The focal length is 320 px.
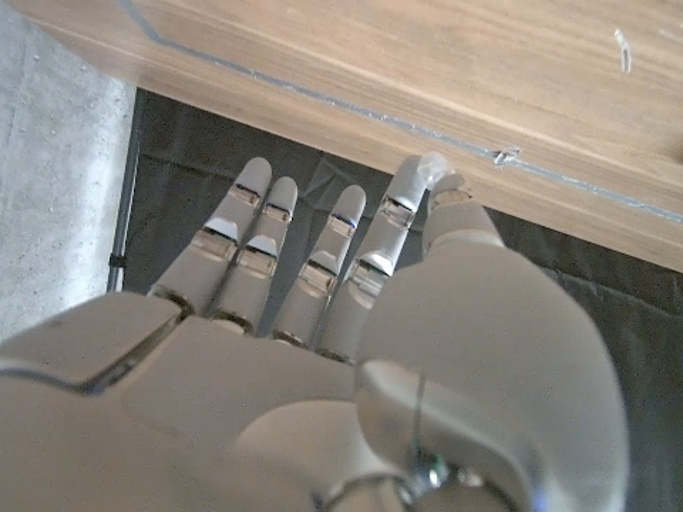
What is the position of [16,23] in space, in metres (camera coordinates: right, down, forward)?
(-0.430, -0.284, 0.398)

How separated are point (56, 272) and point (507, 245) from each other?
89.7 cm

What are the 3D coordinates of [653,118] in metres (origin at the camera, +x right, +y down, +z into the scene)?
(0.218, -0.089, 0.242)

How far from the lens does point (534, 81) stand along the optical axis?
23.7cm

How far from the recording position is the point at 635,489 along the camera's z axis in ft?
2.486

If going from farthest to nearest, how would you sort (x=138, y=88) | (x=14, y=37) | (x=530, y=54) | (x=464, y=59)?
(x=138, y=88) → (x=14, y=37) → (x=464, y=59) → (x=530, y=54)

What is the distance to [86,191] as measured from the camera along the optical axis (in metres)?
0.595

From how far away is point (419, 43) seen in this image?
232 mm

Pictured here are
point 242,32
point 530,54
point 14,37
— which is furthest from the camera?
point 14,37

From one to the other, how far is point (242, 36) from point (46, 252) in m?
0.538

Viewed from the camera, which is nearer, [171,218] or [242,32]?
[242,32]

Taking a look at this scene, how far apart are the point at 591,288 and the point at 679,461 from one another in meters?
0.440

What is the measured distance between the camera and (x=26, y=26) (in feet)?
1.348

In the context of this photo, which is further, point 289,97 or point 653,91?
point 289,97

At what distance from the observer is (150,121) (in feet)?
2.060

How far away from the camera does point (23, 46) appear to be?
0.413m

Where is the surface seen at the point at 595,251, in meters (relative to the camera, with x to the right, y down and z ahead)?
(0.520, -0.008, 0.691)

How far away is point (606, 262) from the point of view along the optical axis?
0.694 metres

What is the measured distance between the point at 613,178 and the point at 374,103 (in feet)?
0.864

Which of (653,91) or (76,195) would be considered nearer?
(653,91)

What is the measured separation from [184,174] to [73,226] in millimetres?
230

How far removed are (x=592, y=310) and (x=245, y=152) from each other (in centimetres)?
78.9

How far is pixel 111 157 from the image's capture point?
626mm
